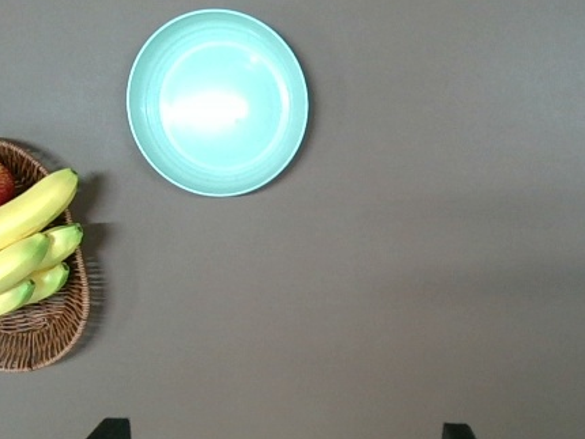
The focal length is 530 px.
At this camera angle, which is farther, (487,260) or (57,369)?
(57,369)

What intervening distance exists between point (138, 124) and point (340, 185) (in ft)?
0.774

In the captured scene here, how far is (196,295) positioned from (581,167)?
47.9 centimetres

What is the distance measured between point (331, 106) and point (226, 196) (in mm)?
159

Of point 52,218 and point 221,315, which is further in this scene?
point 221,315

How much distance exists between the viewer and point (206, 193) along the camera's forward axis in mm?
602

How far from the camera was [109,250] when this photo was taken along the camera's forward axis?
64.4 cm

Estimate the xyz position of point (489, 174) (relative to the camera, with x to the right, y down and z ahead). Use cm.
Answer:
(22.8, -5.2, 60.4)

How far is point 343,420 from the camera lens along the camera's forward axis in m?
0.655

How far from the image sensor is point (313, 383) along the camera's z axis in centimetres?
65.0

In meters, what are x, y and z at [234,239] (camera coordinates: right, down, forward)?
(-0.068, 0.025, 0.632)

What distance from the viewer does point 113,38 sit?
2.000ft

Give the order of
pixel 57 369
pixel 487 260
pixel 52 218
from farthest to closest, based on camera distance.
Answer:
pixel 57 369
pixel 487 260
pixel 52 218

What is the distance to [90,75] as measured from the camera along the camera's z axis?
0.617 metres

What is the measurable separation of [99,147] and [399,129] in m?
0.345

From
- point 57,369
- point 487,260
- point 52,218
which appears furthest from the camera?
point 57,369

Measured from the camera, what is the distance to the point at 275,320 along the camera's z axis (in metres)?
0.642

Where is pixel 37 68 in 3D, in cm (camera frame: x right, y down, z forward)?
(-28.7, -17.0, 61.9)

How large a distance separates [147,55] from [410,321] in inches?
16.88

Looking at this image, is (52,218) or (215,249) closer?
(52,218)

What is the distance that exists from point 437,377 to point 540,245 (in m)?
0.204

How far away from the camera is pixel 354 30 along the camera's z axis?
591 mm

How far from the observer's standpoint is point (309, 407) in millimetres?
655
